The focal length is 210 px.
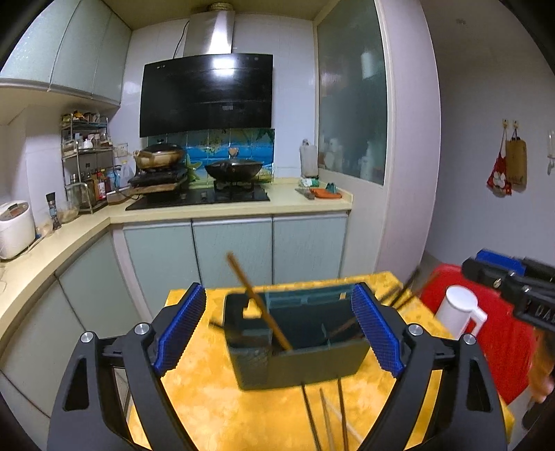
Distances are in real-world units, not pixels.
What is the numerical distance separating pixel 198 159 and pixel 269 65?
0.786 metres

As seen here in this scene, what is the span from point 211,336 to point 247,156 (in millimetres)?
1217

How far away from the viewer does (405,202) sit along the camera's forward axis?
756mm

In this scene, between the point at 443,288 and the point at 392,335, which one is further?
the point at 443,288

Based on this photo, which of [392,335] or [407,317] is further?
[407,317]

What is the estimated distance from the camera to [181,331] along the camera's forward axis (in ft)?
0.267

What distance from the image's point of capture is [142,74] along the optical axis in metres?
0.976

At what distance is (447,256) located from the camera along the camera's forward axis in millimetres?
1691

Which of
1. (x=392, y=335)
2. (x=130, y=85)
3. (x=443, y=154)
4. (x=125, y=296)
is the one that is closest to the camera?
(x=392, y=335)

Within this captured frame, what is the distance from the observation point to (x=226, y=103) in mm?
1101

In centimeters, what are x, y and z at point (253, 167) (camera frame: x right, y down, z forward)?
(-12.2, -32.4, 106.8)

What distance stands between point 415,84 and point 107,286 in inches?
63.29

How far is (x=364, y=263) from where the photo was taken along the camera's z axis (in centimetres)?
92.4

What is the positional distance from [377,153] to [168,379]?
97.0cm

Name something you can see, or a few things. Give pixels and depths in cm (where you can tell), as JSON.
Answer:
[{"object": "rice cooker", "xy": [13, 228]}, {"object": "stove", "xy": [222, 195], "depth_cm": 107.9}]

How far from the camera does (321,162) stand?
4.503 feet

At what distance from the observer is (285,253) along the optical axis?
1042 mm

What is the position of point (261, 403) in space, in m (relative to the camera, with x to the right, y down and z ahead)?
(-0.025, 0.275, 0.258)
